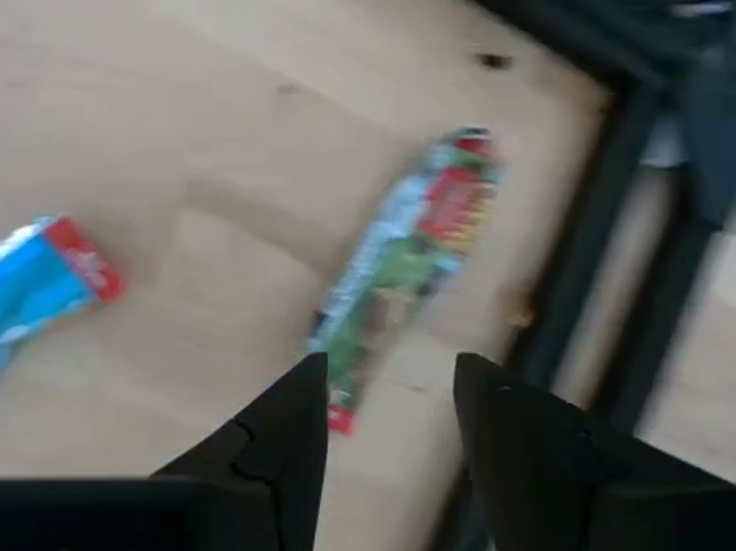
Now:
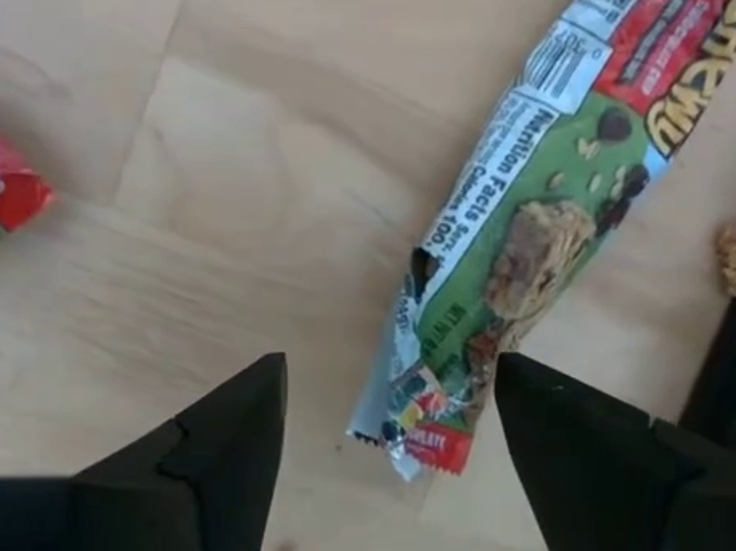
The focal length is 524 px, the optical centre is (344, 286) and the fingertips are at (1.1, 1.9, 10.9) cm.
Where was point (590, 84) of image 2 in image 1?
[412, 221]
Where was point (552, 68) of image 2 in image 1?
[392, 211]
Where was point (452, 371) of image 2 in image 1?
[338, 377]
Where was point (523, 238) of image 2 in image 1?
[376, 305]
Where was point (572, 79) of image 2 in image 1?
[403, 218]
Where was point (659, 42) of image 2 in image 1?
[448, 201]
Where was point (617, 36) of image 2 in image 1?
[427, 197]
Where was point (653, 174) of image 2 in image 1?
[447, 269]
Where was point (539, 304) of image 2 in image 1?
[386, 339]
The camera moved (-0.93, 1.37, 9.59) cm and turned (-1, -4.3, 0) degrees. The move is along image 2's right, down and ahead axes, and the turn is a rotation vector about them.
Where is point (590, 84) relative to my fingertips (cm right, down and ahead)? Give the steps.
Same point in image 1: (412, 221)
Lens distortion: small
With the camera's turn undone = (412, 221) rotated by (1, 4.3, 0) degrees = (453, 211)
Parallax in x = 453 - 590 = -137 px
Pixels from centre = 453 - 344 = 109 px
Depth = (focal length × move right - pixels from centre × move ahead) / parallax = (524 × (-0.93) - 109 × 9.59) / (-137) = (-487.32 - 1045.31) / (-137) = -1532.63 / (-137) = 11.2 cm
Right of the camera = (x - centre x) × depth / focal length = (590 - 344) × 11.2 / 524 = 5.3 cm
Down from the camera = (y - centre y) × depth / focal length = (84 - 286) × 11.2 / 524 = -4.3 cm
Offset = (right, down, depth) - fingertips = (5.3, -4.3, 11.2) - (1.1, 1.9, 10.9) = (4.2, -6.2, 0.3) cm
Between the fingers? no
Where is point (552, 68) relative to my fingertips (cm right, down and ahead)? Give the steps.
Same point in image 1: (392, 211)
Lens distortion: small
With the camera's turn undone = (392, 211) rotated by (1, 4.3, 0) degrees = (432, 201)
Parallax in y = 201 - 68 = 133 px
Pixels from centre = 201 - 286 = -85 px
Depth = (focal length × move down - pixels from centre × move ahead) / parallax = (524 × 1.37 - (-85) × 9.59) / 133 = (717.88 - (-815.15)) / 133 = 1533.03 / 133 = 11.5 cm
Right of the camera = (x - centre x) × depth / focal length = (552 - 344) × 11.5 / 524 = 4.6 cm
Down from the camera = (y - centre y) × depth / focal length = (68 - 286) × 11.5 / 524 = -4.8 cm
Offset = (right, down, depth) - fingertips = (4.6, -4.8, 11.5) - (1.1, 1.9, 10.9) = (3.5, -6.7, 0.6) cm
Between the fingers? no
